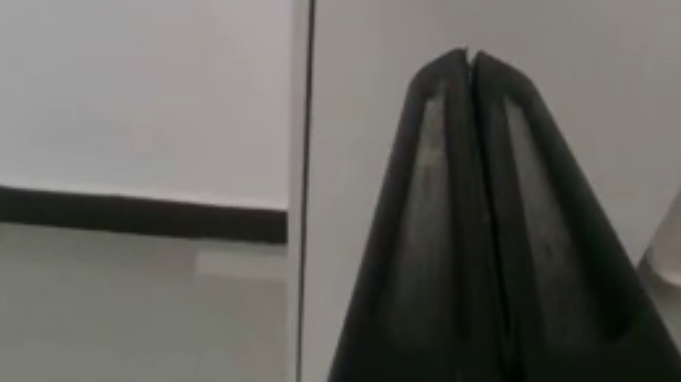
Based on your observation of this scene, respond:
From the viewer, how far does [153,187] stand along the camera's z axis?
0.984m

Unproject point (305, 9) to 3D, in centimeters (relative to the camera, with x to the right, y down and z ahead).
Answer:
(-1.7, -8.7, 40.8)

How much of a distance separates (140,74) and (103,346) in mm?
312

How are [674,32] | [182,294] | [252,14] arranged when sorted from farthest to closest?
[182,294]
[252,14]
[674,32]

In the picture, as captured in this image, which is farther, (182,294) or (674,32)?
(182,294)

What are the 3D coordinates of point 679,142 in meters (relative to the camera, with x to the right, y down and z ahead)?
(0.192, -0.028, 0.477)

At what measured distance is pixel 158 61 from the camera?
82.9 centimetres

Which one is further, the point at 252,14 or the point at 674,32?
the point at 252,14

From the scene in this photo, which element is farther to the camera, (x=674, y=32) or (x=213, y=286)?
(x=213, y=286)

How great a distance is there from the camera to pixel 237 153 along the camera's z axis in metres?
0.929

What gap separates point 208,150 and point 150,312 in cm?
20.2

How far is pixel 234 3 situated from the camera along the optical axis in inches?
30.08

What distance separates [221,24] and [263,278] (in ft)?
1.134

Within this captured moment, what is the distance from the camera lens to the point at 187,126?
89.9 centimetres

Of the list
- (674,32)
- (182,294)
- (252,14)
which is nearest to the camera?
(674,32)

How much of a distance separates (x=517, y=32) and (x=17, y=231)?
784 millimetres

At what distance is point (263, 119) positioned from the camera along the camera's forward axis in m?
0.880

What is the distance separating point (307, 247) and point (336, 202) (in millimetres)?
52

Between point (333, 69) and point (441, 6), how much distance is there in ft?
0.220

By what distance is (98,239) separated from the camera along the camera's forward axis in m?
1.039

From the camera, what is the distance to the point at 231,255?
3.399 feet

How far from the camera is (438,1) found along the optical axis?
405 millimetres

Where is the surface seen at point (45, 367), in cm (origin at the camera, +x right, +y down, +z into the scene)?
(-30.9, 18.4, 95.3)
